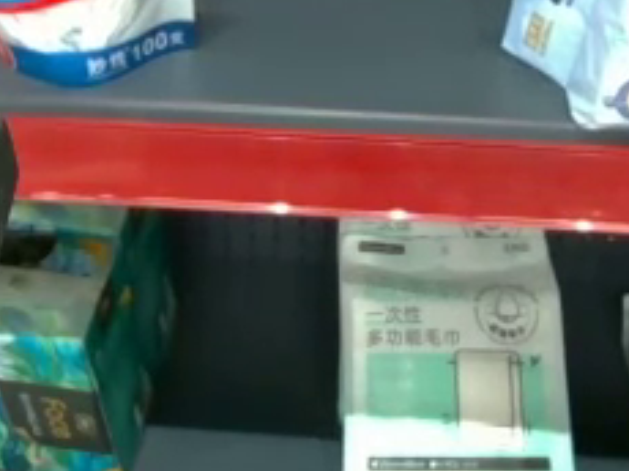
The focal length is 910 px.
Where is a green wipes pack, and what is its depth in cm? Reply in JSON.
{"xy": [452, 338], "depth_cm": 66.8}
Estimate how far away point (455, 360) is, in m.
0.661
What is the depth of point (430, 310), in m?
0.678
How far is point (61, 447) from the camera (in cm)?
63.0
